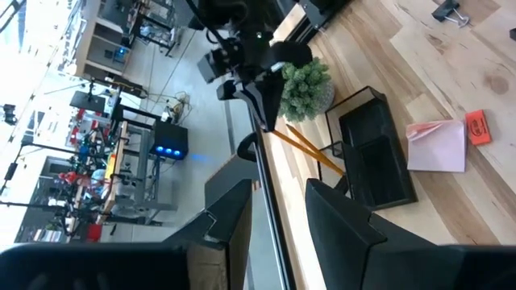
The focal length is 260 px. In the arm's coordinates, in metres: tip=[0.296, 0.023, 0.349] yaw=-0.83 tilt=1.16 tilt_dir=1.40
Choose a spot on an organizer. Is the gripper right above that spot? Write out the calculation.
Organizer: at (375, 153)
Where the gripper would land: right of the image
Error right in the image ≈ -0.144 m
Error up in the image ≈ 0.168 m
Image right, in the arm's axes = (cos(yaw), sin(yaw)) = (cos(-0.83), sin(-0.83)) = (0.675, -0.738)
Image up, in the arm's axes = (-sin(yaw), cos(yaw)) = (0.738, 0.675)
Move = error right * image right + error up * image up = -0.144 * (0.675, -0.738) + 0.168 * (0.738, 0.675) = (0.027, 0.220) m
Target = tip + move = (0.296, 0.023) + (0.027, 0.220) = (0.323, 0.243) m
Length of the move = sqrt(0.027^2 + 0.220^2) = 0.222 m
Lined up (within 0.02 m)? 0.222 >= 0.02, so no
